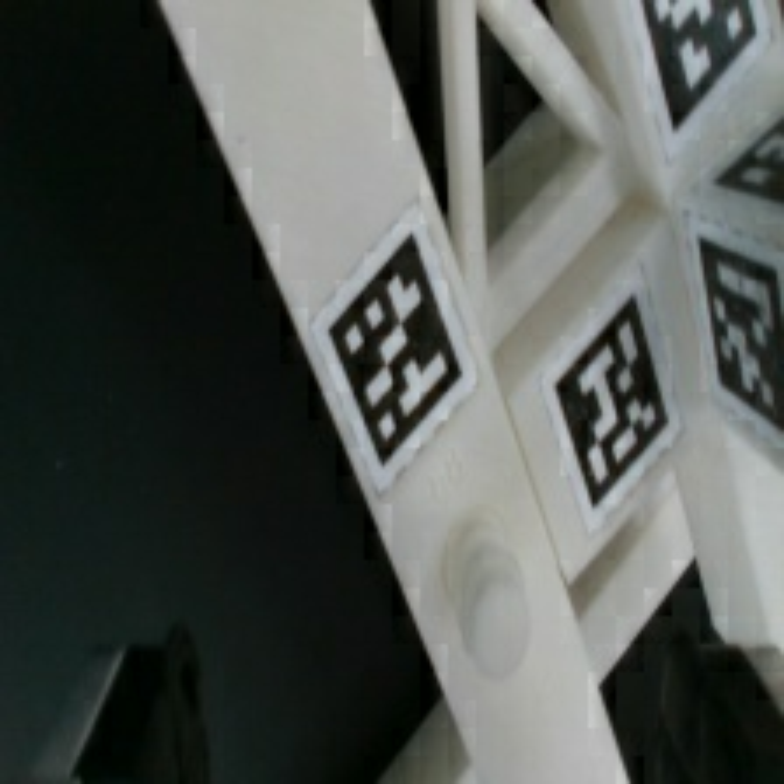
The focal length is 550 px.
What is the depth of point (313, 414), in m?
0.214
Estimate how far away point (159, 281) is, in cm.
19.6
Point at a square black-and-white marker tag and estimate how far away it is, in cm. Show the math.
Pixel: (393, 344)
Edges: (334, 374), (461, 324)
Size in the image = √((461 − 334)² + (374 − 324)²) = 136 px
Physical size ≈ 2.6 cm
Distance = focal length × physical size ÷ size in the image = 550 × 2.6 ÷ 136 = 10.5 cm
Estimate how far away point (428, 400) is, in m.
0.112
